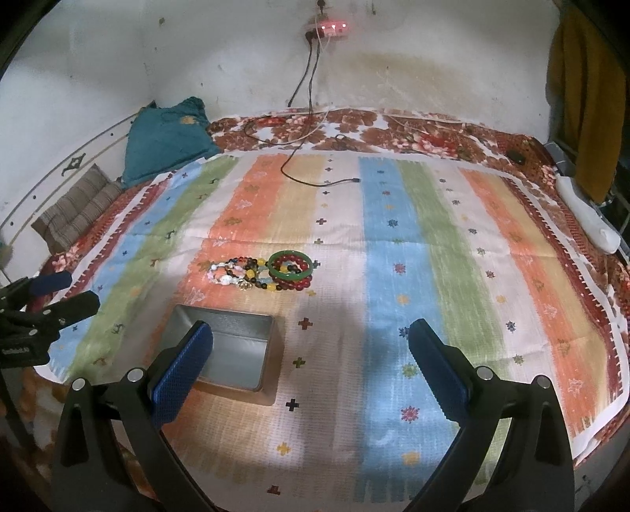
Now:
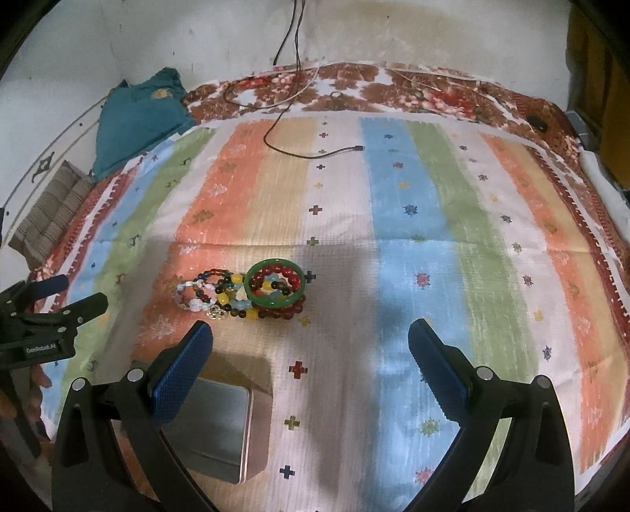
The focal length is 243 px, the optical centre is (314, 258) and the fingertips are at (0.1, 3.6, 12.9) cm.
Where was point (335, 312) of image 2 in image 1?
[334, 287]
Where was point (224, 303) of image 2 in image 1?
[251, 277]
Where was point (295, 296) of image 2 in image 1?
[305, 274]
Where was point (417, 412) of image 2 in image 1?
[399, 356]
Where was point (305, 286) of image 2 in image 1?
[312, 270]
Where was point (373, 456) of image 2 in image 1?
[365, 392]
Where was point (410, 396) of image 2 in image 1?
[392, 344]
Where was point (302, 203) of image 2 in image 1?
[312, 216]
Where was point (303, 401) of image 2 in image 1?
[308, 346]
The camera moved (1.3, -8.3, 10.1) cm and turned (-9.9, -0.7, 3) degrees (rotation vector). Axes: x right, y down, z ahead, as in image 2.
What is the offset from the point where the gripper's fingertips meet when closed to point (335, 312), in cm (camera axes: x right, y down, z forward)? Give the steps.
Same point in image 1: (334, 287)
Lens distortion: small
Without the rotation = (334, 287) rotated by (9.9, 0.7, -3) degrees = (337, 244)
Disparity in y = 244 − 312 = -68 px
Pixels from centre = 244 − 258 = -14 px
Depth = (focal length × move down − pixels from centre × move ahead) / disparity = (243 × (-8.3) − (-14) × 10.1) / (-68) = (-2016.9 − (-141.4)) / (-68) = -1875.5 / (-68) = 27.6 cm
Right of the camera ≈ 2.4 cm
Down from the camera ≈ 6.3 cm
Offset = (right, down, depth) − fingertips = (2.4, 6.3, 27.6) − (0.1, 3.6, 12.9) = (2.3, 2.7, 14.7) cm
Is that point where the fingertips would close? no
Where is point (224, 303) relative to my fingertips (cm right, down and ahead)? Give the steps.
Same point in image 1: (251, 277)
Lens distortion: small
Without the rotation = (251, 277) rotated by (9.9, 0.7, -3) degrees = (254, 238)
Disparity in y = 238 − 303 = -65 px
Pixels from centre = 238 − 258 = -20 px
Depth = (focal length × move down − pixels from centre × move ahead) / disparity = (243 × (-8.3) − (-20) × 10.1) / (-65) = (-2016.9 − (-202)) / (-65) = -1814.9 / (-65) = 27.9 cm
Right of the camera ≈ -11.1 cm
Down from the camera ≈ 5.6 cm
Offset = (right, down, depth) − fingertips = (-11.1, 5.6, 27.9) − (0.1, 3.6, 12.9) = (-11.2, 2.0, 15.0) cm
Is that point where the fingertips would close? no
